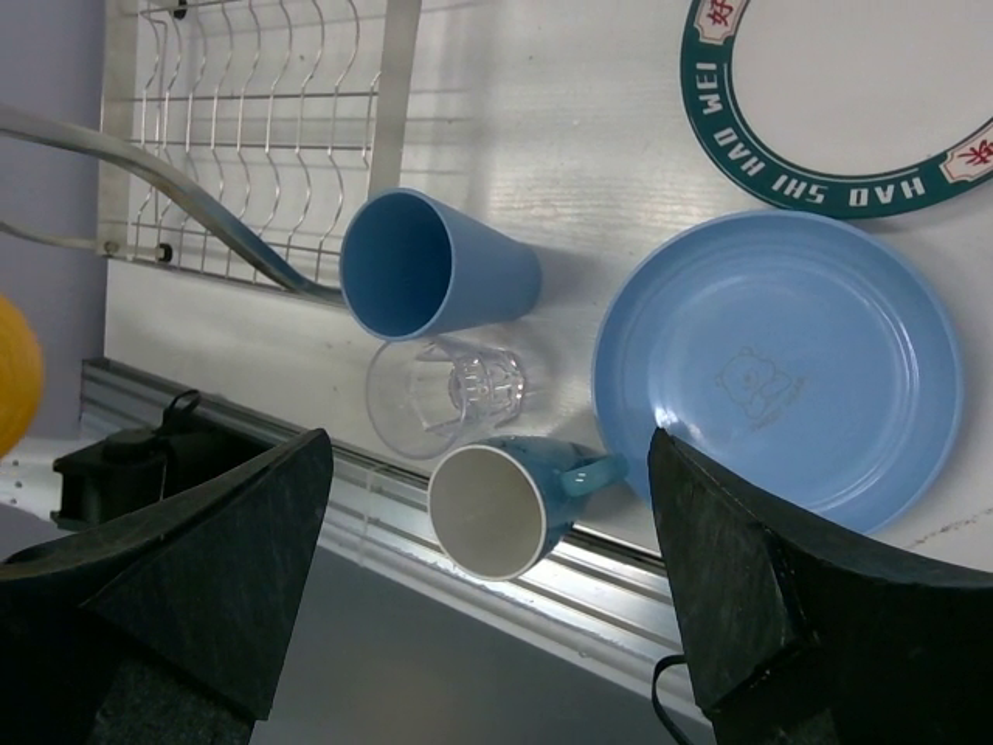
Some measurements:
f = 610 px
The gripper is, relative to the yellow bowl at (22, 368) in this image, on the right.
The blue plate at (773, 337) is placed, relative to the yellow bowl at (22, 368), to the right in this shot.
